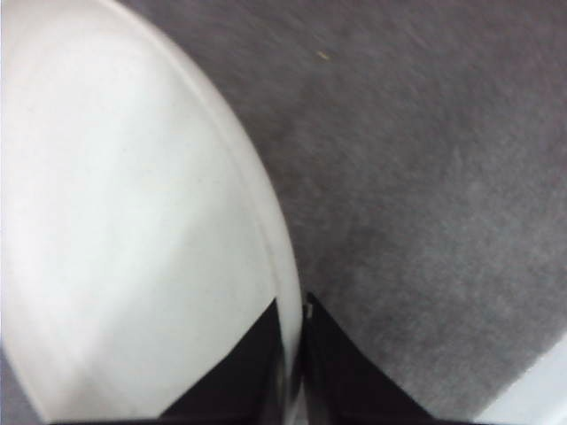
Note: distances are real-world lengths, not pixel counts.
What's the spatial distance between pixel 385,363 and pixel 71,226? Roughly is fine.

roughly 155 mm

Compute the depth of pixel 71,226 in camera coordinates. Roughly is fine.

That's 192 mm.

How far is pixel 377,53 from where the picture was taken? Roughly is fine.

Pixel 377,53 sits about 149 mm away.

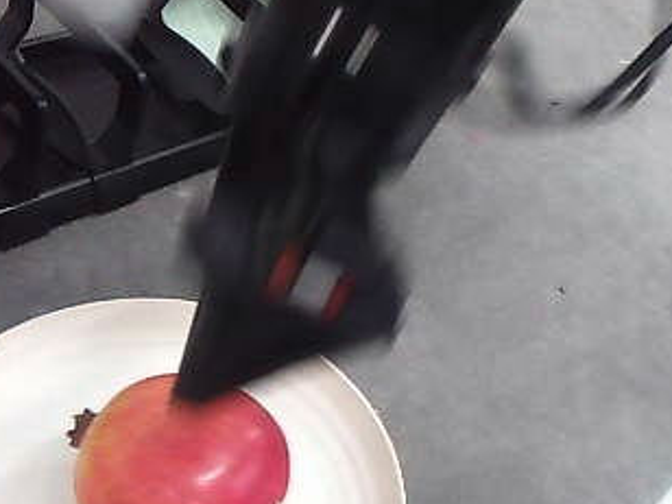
What's the spatial distance between pixel 160,433 and pixel 446,5? Roughly is fine.

roughly 195 mm

Compute the depth of pixel 446,5 in camera coordinates. Roughly is fine.

That's 274 mm.

How far is pixel 212,369 from where the picture was taken? Roughly is fine.

Pixel 212,369 sits about 324 mm away.

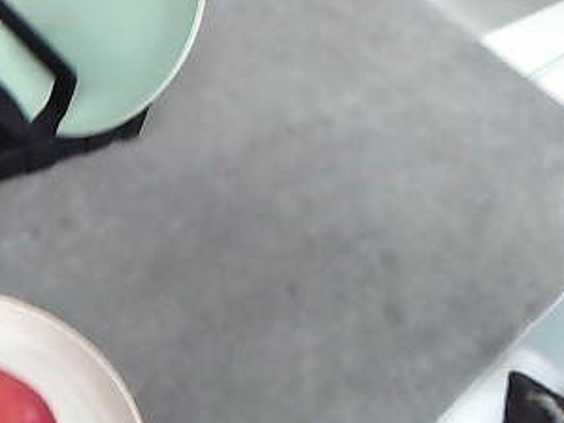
What's the spatial distance between pixel 289,187 and pixel 312,303? Roughly is fine.

roughly 117 mm

Compute the depth of pixel 204,87 in camera coordinates. Roughly is fine.

That's 747 mm.

How far is pixel 306,236 from where the picture was taken? Roughly is fine.

Pixel 306,236 sits about 665 mm away.

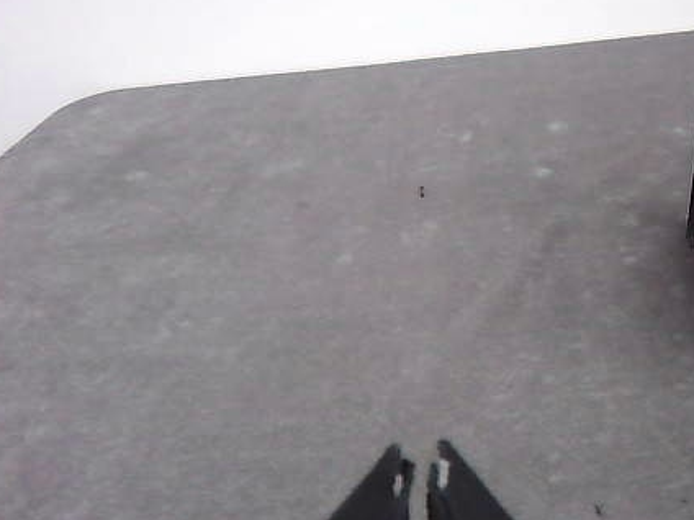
What's the spatial distance between pixel 247,100 and pixel 681,161? Roughly is fine.

roughly 381 mm

Compute the depth of pixel 2,434 in camera coordinates. Roughly is fine.

That's 329 mm.

How far is pixel 681,161 from where the picture was taken? Roughly is fine.

Pixel 681,161 sits about 444 mm away.

